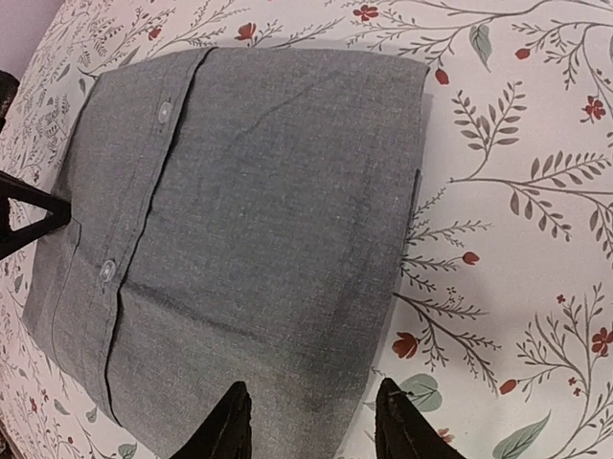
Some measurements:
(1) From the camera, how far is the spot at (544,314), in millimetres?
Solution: Maybe 113 mm.
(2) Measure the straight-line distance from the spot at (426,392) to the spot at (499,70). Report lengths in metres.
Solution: My estimate is 0.159 m.
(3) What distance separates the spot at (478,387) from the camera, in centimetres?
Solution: 11.8 cm, roughly.
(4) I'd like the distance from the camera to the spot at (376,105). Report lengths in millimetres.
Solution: I'd estimate 140 mm.
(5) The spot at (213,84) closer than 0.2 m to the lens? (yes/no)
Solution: yes
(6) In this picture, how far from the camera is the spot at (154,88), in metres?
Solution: That's 0.191 m.
